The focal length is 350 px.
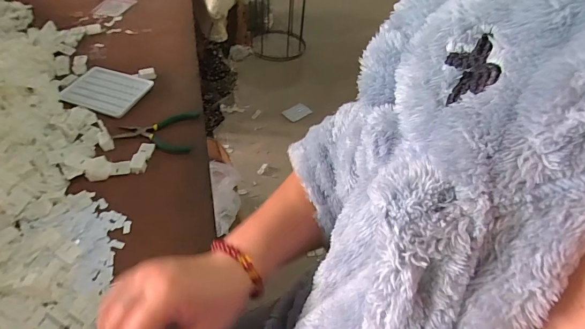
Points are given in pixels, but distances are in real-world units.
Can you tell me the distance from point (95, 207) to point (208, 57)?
23.61 inches

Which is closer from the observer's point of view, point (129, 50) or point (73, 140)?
point (73, 140)

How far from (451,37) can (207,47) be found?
830 millimetres

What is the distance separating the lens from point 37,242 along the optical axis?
1.272 feet

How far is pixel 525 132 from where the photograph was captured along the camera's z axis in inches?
5.99

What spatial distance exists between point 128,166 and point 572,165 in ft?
1.570

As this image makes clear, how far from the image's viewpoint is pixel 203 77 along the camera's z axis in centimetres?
96.7

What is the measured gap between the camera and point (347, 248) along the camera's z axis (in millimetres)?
268

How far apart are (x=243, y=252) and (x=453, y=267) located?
0.681 ft

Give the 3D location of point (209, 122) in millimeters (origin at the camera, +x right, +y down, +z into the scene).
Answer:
(-264, -132, 1105)

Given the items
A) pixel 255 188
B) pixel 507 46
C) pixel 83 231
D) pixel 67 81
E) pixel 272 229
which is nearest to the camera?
pixel 507 46

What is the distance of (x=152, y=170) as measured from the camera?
1.594 feet

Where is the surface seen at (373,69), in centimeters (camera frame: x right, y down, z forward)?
(5.3, -6.2, 23.0)

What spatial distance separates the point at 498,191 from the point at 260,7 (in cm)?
242.9

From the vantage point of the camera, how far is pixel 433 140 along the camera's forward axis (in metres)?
0.171

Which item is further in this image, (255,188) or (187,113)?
(255,188)

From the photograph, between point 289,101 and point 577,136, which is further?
point 289,101

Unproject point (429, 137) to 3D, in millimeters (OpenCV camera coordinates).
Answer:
(68, -13, 174)

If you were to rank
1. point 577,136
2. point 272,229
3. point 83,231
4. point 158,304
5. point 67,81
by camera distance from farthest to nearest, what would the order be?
1. point 67,81
2. point 83,231
3. point 272,229
4. point 158,304
5. point 577,136

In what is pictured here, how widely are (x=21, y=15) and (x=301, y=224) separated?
0.837 meters

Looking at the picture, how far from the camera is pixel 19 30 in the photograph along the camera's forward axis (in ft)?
2.394

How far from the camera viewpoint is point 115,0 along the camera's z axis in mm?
852

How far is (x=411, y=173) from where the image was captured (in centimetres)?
16.9
